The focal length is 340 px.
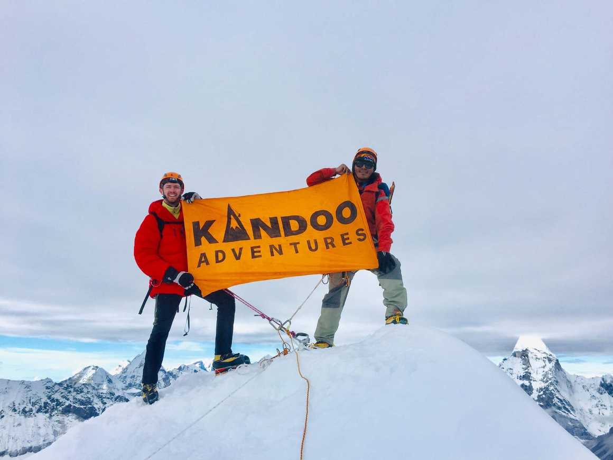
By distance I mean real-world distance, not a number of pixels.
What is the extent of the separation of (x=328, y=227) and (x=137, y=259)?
13.0 ft

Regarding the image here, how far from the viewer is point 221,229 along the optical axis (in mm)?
7617

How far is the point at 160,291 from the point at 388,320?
4490 mm

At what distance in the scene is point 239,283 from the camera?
7152mm

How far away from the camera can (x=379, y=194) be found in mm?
7758

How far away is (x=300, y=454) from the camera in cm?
350

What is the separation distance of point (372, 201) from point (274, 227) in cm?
236

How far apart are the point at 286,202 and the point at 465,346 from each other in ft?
15.5

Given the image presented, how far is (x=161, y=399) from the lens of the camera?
19.2ft

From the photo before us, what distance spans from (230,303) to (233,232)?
5.21 feet

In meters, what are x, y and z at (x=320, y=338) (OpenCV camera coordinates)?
(0.31, 2.37, 7.40)

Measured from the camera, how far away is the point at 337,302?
7.50 m

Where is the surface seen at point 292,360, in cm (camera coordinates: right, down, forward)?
(-22, 203, 527)

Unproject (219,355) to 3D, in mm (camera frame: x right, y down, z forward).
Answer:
(-1708, 2440, 6613)

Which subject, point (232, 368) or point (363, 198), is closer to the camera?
point (232, 368)

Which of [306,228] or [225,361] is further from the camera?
[306,228]

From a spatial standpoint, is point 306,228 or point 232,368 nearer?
point 232,368

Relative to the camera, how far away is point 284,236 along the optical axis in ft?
25.1

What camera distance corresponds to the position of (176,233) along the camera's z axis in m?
7.17

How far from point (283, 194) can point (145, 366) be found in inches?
179

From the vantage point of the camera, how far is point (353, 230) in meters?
7.59
